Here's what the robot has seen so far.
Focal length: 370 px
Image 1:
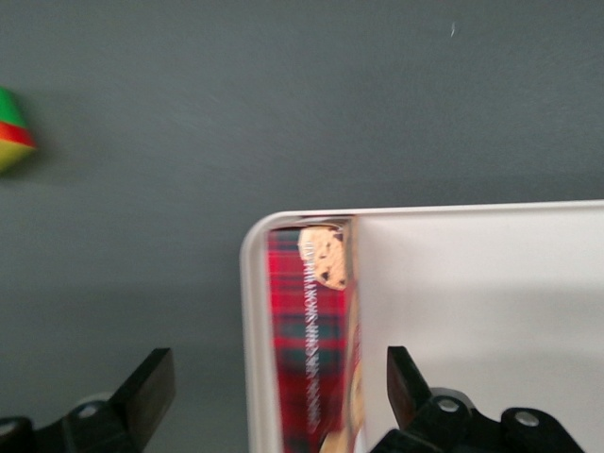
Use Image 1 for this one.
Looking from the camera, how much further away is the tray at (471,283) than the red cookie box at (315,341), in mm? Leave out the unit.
70
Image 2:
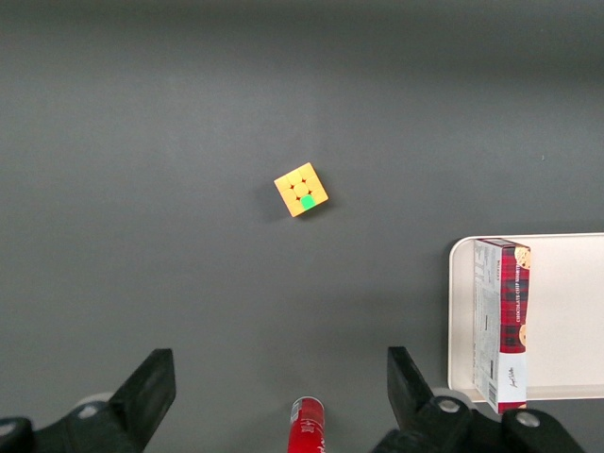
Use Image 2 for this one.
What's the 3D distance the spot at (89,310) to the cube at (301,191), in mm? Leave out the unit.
378
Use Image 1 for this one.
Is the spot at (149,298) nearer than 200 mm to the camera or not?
No.
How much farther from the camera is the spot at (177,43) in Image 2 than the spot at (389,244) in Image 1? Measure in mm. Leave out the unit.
291
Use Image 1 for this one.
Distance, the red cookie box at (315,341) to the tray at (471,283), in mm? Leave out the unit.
126
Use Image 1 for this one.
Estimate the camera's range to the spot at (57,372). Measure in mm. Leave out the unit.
280
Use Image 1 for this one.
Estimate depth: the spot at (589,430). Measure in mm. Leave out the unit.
232
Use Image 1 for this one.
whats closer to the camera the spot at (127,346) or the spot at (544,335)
spot at (544,335)
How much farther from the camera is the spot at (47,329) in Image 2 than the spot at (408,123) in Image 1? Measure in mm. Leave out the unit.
324
